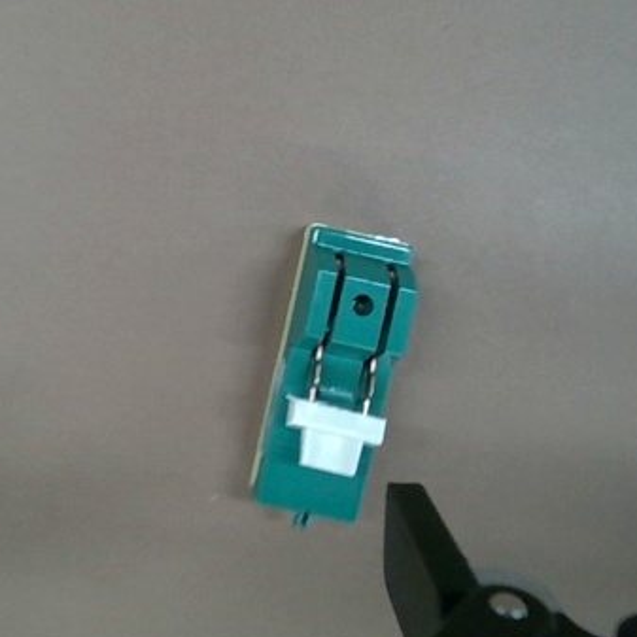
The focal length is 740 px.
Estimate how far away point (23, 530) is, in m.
0.326
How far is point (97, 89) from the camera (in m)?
0.333
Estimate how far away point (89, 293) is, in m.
0.331
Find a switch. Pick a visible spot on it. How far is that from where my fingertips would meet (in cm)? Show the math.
Where the fingertips would meet: at (171, 525), depth ≈ 16.4 cm
Switch: at (341, 371), depth ≈ 29.8 cm
Forward = object depth - fingertip depth = 29.8 - 16.4 = 13.4 cm
Right of the fingertips ≈ 6.1 cm
Down from the fingertips ≈ -1.2 cm
Total distance = sqrt(forward^2 + right^2 + down^2) = sqrt(13.4^2 + 6.1^2 + (-1.2)^2) = 14.8 cm
